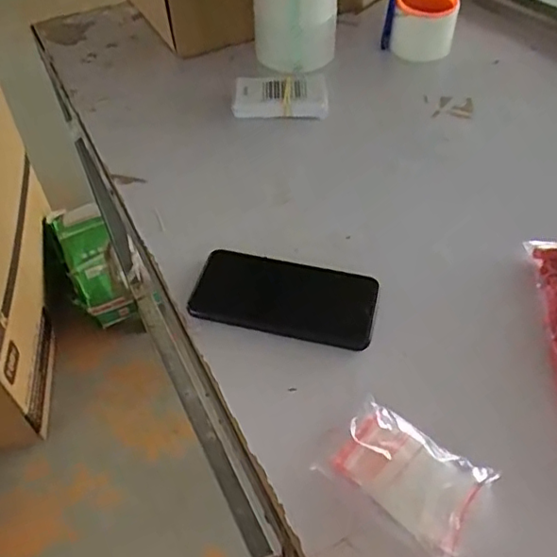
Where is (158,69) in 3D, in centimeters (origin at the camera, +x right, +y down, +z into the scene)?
(-16.3, -28.3, 78.2)

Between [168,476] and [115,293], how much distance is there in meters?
0.451

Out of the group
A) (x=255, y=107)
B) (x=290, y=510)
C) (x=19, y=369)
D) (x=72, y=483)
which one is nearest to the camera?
(x=290, y=510)

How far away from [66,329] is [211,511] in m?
0.566

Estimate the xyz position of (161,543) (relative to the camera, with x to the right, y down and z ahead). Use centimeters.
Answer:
(-25.5, 57.9, 126.5)

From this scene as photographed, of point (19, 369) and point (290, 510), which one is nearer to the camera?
point (290, 510)

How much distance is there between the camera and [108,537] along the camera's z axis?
127.3 cm

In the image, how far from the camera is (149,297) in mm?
1368

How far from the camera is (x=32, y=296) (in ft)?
4.358

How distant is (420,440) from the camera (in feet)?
1.364

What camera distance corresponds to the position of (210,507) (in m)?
1.280

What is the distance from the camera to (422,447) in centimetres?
41.3

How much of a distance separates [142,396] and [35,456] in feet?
0.856

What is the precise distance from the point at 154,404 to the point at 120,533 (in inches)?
11.22

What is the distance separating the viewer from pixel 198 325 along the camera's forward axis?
50.3cm

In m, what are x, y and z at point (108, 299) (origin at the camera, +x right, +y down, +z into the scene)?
(-0.419, 0.052, 1.422)

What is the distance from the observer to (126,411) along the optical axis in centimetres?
134.8

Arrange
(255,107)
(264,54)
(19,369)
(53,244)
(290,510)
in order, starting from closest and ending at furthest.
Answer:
1. (290,510)
2. (255,107)
3. (264,54)
4. (19,369)
5. (53,244)

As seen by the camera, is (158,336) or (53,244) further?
(53,244)

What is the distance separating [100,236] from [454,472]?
1274 mm

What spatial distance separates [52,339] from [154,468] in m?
0.412

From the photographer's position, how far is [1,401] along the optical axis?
1.114 m

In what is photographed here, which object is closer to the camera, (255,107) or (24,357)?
(255,107)
